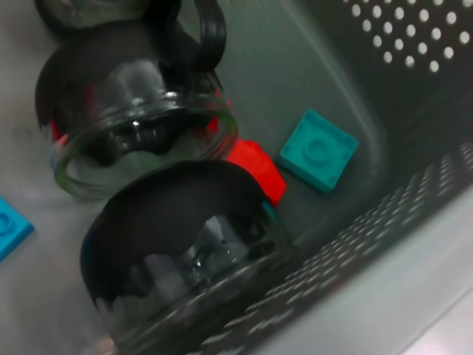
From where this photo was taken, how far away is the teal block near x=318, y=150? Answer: 23 cm, roughly.
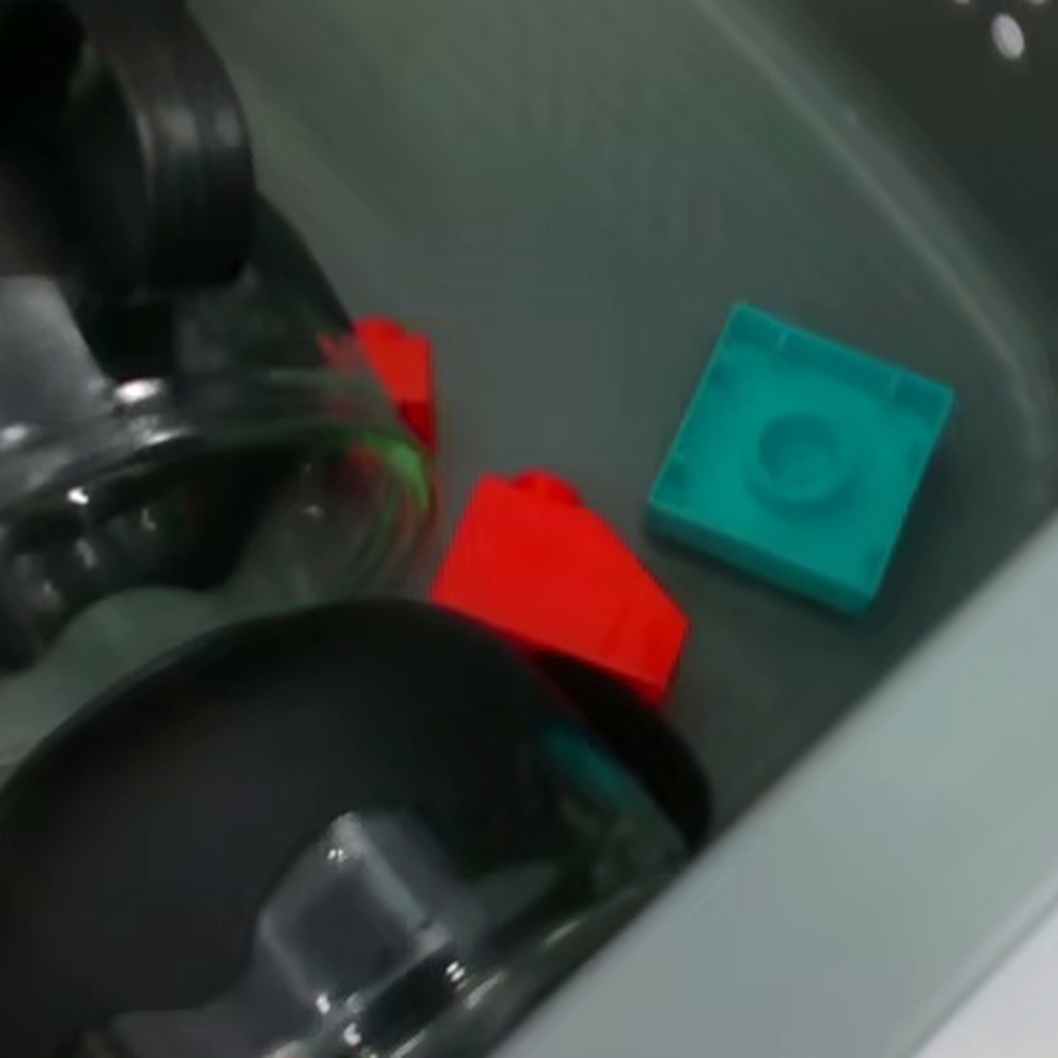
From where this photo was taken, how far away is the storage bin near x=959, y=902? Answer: 7 cm, roughly.
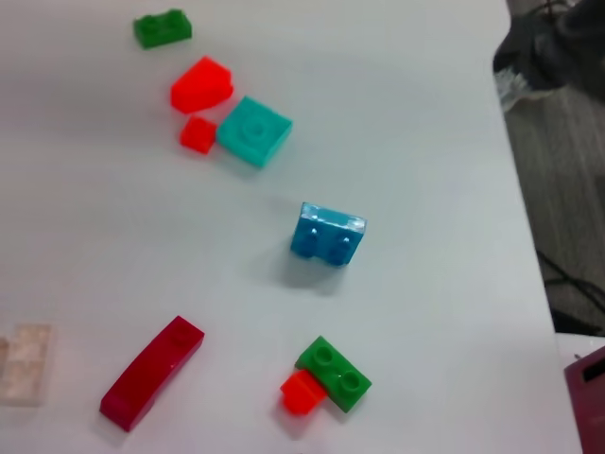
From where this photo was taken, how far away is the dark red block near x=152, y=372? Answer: 24 cm, roughly.
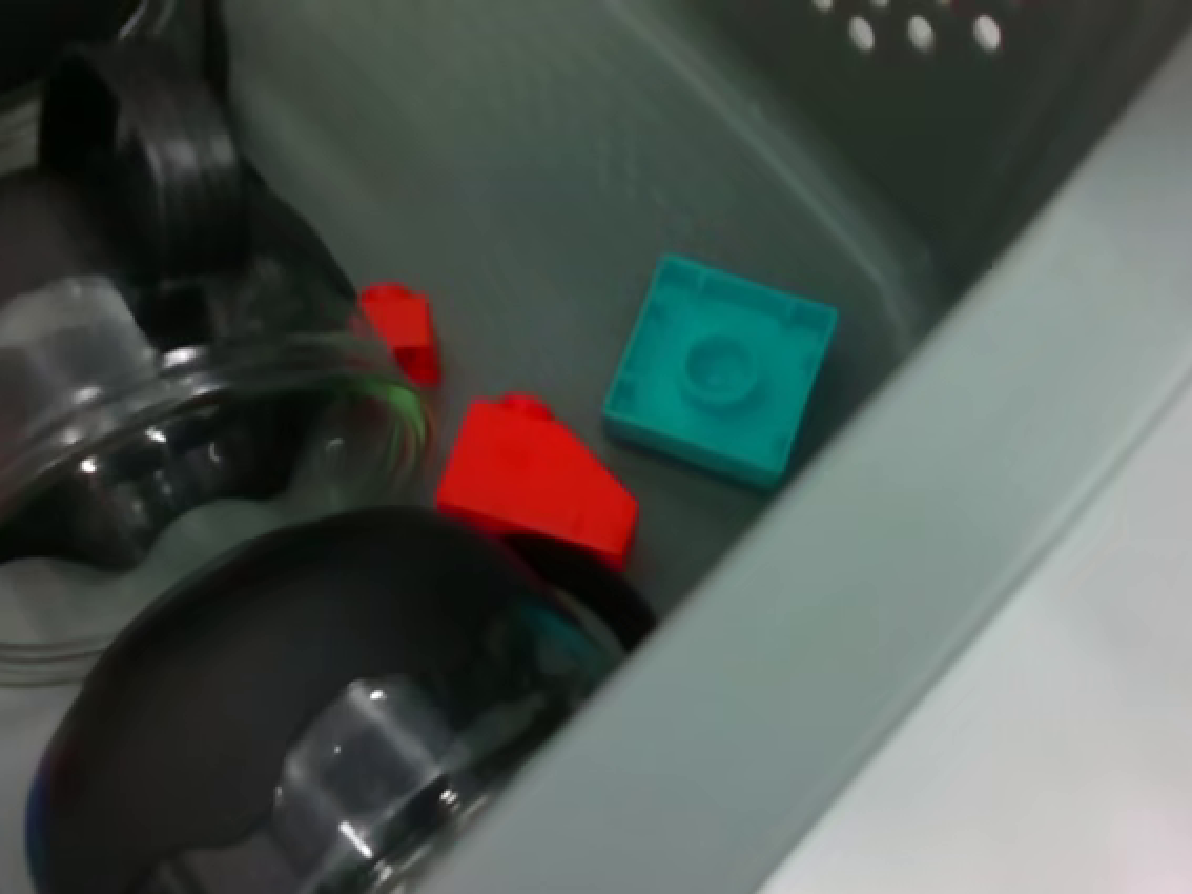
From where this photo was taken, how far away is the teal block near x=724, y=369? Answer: 22 cm, roughly.
